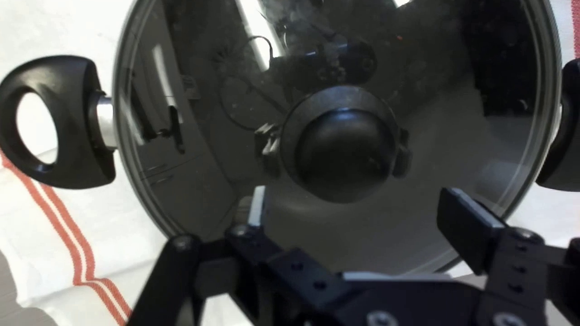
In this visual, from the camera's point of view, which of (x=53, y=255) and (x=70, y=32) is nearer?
(x=70, y=32)

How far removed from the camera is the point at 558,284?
0.371 feet

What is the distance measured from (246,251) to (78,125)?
0.160 m

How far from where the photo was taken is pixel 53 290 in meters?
0.375

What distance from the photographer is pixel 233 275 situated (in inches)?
4.48

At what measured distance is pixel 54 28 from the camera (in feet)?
0.910

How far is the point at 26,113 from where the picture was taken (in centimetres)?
30.3

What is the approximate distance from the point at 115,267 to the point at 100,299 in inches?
2.08

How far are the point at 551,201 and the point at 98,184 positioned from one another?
0.415m

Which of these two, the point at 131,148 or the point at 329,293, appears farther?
the point at 131,148

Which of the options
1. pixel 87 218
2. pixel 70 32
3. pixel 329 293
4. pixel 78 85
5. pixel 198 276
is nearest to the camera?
pixel 329 293

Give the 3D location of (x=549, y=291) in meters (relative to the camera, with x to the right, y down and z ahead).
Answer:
(0.089, 0.044, 0.114)

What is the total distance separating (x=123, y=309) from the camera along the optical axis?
0.393 meters

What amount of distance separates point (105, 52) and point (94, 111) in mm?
105

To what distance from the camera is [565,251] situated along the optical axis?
11.5cm

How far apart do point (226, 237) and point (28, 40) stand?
0.290 m

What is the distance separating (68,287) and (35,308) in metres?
0.062

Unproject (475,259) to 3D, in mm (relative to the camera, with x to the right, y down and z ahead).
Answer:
(74, 39, 134)

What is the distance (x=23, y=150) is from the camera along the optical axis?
0.210 m

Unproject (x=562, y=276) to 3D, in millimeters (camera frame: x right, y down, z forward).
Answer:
(91, 38, 112)

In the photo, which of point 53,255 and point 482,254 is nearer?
point 482,254

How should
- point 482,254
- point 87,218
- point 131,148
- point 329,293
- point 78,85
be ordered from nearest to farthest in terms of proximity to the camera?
point 329,293
point 482,254
point 131,148
point 78,85
point 87,218

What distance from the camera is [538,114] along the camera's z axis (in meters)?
0.178
